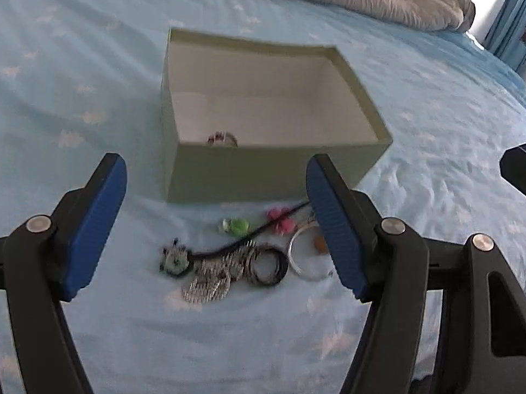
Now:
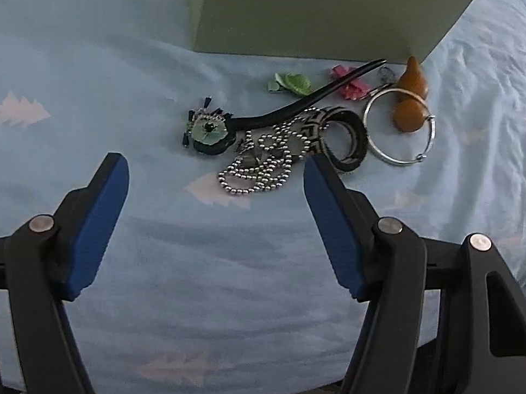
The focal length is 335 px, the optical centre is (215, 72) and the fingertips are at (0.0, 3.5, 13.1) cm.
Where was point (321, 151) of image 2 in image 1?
[250, 276]
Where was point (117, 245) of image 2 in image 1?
[120, 330]
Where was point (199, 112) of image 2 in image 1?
[170, 249]
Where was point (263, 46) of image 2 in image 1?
[216, 199]
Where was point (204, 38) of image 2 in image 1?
[174, 192]
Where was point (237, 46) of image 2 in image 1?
[199, 198]
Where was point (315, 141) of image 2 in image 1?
[247, 268]
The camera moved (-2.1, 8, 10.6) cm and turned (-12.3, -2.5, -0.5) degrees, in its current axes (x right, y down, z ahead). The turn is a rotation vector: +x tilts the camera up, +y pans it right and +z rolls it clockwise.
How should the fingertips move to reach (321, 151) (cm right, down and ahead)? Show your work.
Same point in image 1: (250, 276)
Lens distortion: large, but it mostly cancels out here
With the camera's turn undone = (250, 276) rotated by (12.3, 2.5, 0.5) degrees = (259, 189)
Shift in x = 259 − 321 = -62 px
Pixels from centre = 259 − 215 = 44 px
Depth = (focal length × move right − pixels from centre × move ahead) ÷ shift = (335 × (-2.1) − 44 × 10.6) ÷ (-62) = (-703.5 − 466.4) ÷ (-62) = -1169.9 ÷ (-62) = 18.9 cm
Right of the camera ≈ 6.4 cm
Down from the camera ≈ 4.7 cm
Offset = (right, down, depth) − fingertips = (6.4, 4.7, 18.9) − (0.0, 3.5, 13.1) = (6.4, 1.2, 5.8) cm
Would closing now pinch that exact spot? no
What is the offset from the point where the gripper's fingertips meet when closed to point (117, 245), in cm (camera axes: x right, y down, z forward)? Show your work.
Same point in image 1: (120, 330)
Lens distortion: too large to triangulate
Depth by eye ≈ 15.1 cm
Right of the camera ≈ -5.0 cm
Down from the camera ≈ 8.9 cm
Offset = (right, down, depth) − fingertips = (-5.0, 8.9, 15.1) − (0.0, 3.5, 13.1) = (-5.0, 5.4, 2.0) cm
Would closing now pinch that exact spot? no
